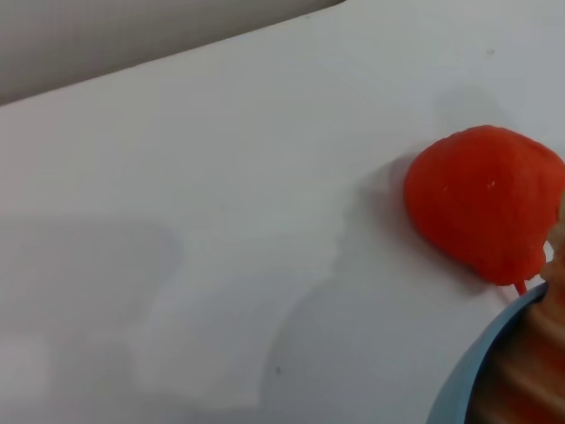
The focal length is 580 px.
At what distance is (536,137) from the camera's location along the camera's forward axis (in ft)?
1.314

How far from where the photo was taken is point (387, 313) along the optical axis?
303 mm

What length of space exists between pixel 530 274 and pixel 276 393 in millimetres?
155

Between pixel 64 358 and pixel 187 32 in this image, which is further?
pixel 187 32

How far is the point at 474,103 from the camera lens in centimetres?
39.7

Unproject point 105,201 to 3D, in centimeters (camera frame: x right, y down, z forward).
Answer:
(-8.7, -0.5, 28.5)

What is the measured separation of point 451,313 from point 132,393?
16.9 cm

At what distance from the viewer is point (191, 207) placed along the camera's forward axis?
0.298 metres

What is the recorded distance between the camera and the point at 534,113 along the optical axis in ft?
1.349

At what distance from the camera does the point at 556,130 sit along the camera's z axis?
1.346 ft

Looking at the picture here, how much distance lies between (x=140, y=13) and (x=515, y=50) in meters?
0.275

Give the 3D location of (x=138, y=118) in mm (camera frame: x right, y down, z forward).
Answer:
(-78, -50, 313)

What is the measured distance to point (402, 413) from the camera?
0.280 m

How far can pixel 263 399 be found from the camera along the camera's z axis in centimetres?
26.3

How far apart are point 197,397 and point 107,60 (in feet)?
0.658

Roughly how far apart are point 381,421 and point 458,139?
0.506 feet

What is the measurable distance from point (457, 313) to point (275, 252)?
10.5cm

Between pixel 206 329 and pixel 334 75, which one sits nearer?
pixel 206 329

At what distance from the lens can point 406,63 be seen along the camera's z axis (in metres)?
0.396

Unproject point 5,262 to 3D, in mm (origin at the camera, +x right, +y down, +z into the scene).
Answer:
(-123, 22, 258)
